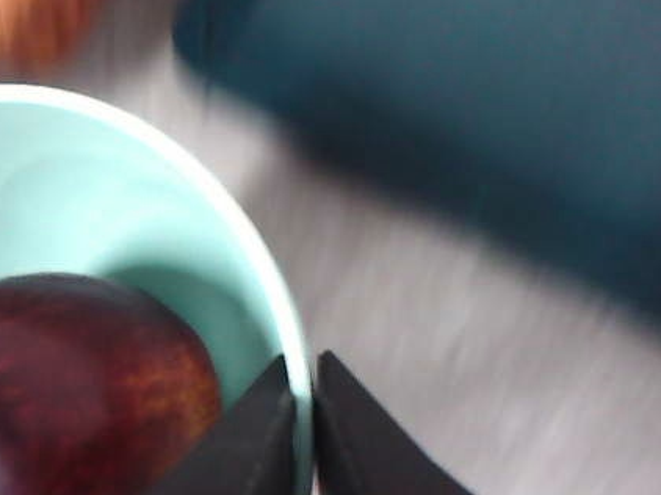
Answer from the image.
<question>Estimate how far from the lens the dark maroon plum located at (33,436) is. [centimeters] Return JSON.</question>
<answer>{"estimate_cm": 11.5}</answer>
